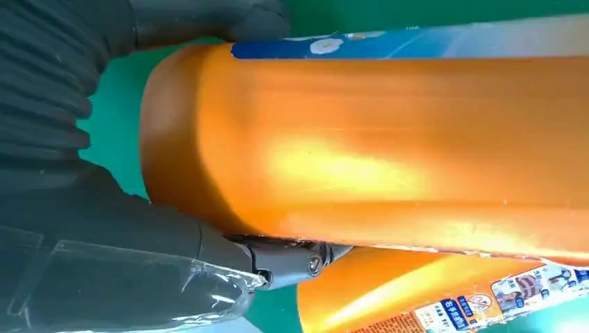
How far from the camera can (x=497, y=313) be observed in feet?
0.609

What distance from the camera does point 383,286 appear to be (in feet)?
0.640

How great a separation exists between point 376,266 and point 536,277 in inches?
3.55

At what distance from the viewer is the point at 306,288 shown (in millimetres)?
224

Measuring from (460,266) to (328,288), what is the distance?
8.8 cm

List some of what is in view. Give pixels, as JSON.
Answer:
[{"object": "held bottle", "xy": [388, 139]}]

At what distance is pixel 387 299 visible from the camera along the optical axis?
19.4 cm

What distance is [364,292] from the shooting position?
0.655ft

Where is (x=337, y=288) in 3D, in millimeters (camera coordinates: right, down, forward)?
(30, 84, 210)

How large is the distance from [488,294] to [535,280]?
0.026 m

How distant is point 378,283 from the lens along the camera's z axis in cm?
19.7

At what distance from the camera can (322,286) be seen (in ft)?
0.711

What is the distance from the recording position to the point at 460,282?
181 mm

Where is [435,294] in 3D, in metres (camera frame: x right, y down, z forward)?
(0.088, 0.079, 0.186)
